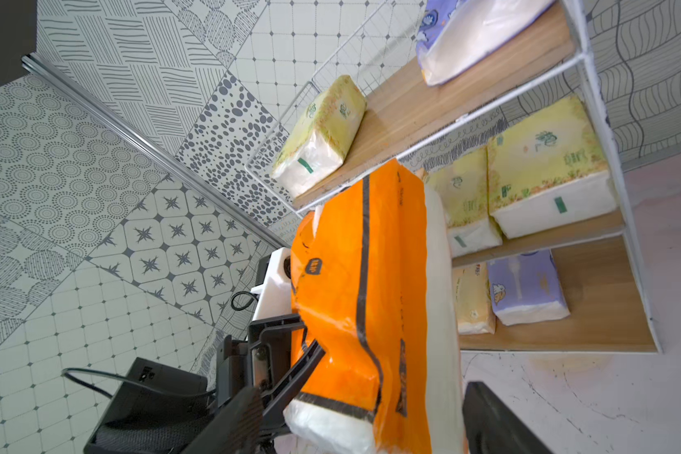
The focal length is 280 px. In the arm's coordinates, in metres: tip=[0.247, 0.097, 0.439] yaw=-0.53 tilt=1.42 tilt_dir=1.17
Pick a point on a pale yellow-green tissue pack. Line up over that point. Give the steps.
Pale yellow-green tissue pack: pixel (316, 146)
Going straight down, the gripper lands at: (406, 425)
Gap right in the image: about -0.038 m
Gap up in the image: about 0.228 m
Image right, in the arm's axes = (cos(yaw), sin(yaw)) = (cos(-0.53), sin(-0.53)) = (0.863, -0.506)
Image up, in the arm's axes = (-sin(yaw), cos(yaw)) = (0.506, 0.863)
Move = gap right * image right + gap up * image up = -0.038 * (0.863, -0.506) + 0.228 * (0.506, 0.863) = (0.083, 0.216) m
Goal = tip + move = (0.247, 0.097) + (0.083, 0.216) = (0.330, 0.313) m
Distance to move = sqrt(0.083^2 + 0.216^2) = 0.231 m
Lined up already (within 0.02 m)? 0.231 >= 0.02, so no
